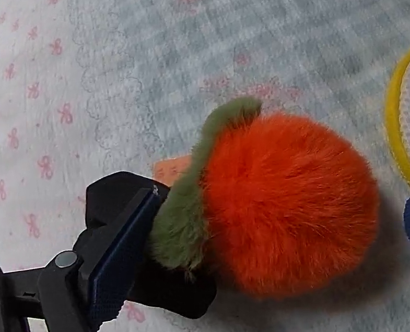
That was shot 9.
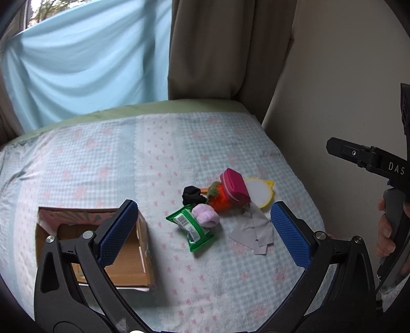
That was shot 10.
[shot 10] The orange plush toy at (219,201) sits 38 cm from the camera.
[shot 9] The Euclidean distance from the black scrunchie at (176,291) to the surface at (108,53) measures 15 cm.
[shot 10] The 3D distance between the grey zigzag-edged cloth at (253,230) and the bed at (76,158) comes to 64 cm.
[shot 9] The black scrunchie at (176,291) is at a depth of 11 cm.
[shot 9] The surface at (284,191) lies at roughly 9 cm from the camera.
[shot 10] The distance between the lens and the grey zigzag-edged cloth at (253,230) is 38 cm.
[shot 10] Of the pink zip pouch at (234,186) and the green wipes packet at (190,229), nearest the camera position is the green wipes packet.
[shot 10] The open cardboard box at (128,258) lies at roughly 29 cm from the camera.
